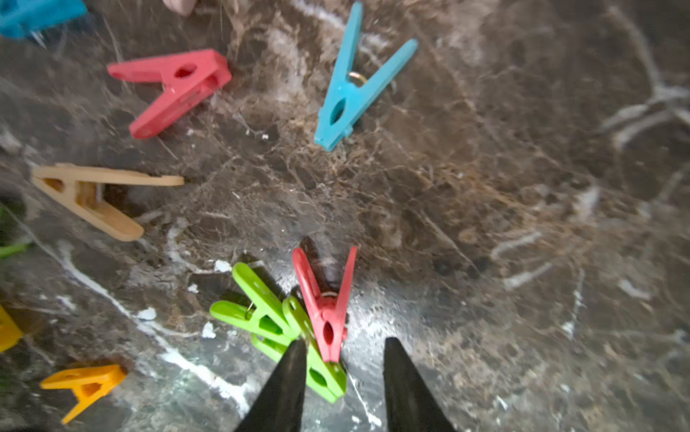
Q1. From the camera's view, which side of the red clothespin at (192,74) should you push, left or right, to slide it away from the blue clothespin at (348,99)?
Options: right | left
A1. right

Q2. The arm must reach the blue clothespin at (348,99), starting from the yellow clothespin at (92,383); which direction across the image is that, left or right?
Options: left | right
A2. right

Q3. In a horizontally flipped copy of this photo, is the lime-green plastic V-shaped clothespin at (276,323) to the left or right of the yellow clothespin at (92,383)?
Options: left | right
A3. left

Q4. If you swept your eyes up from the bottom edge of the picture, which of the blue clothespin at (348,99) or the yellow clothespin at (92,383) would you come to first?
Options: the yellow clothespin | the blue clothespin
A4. the yellow clothespin

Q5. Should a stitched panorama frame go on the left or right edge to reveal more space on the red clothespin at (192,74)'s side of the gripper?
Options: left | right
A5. left

